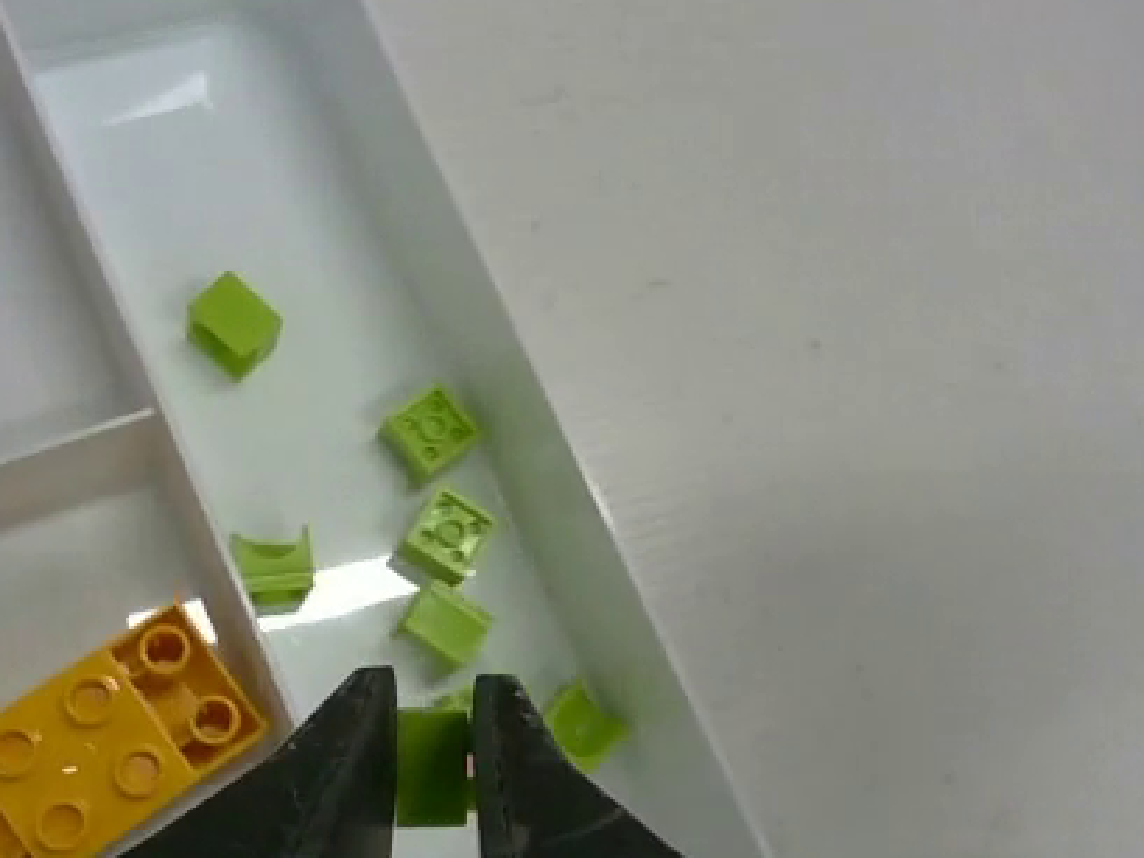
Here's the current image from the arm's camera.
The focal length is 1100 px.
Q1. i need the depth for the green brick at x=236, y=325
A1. The green brick at x=236, y=325 sits about 23.5 cm away.

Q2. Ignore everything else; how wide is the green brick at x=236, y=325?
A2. About 1.9 cm.

